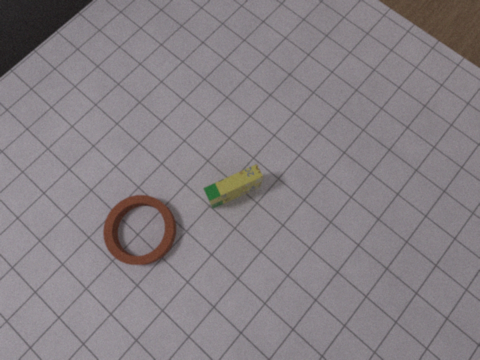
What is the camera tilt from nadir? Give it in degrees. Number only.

15

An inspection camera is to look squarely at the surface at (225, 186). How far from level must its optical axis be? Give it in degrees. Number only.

90

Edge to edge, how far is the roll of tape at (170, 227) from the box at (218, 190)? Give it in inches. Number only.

2

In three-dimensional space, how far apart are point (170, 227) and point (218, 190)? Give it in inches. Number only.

4

